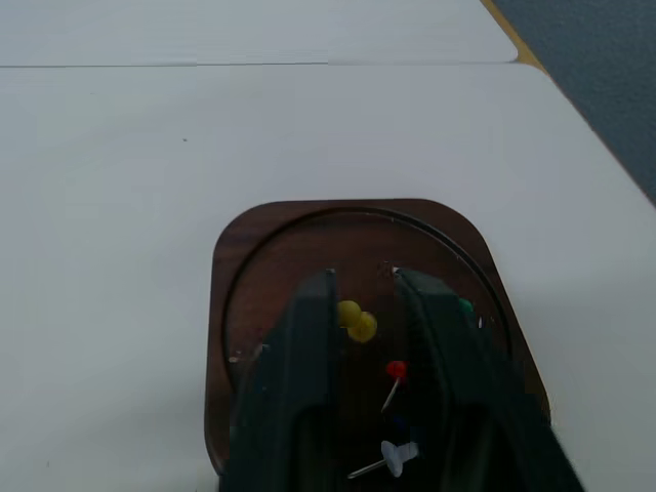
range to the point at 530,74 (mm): 236
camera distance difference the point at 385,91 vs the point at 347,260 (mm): 69
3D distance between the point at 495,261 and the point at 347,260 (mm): 62
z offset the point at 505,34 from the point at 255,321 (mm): 134
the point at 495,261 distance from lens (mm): 160
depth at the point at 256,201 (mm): 167
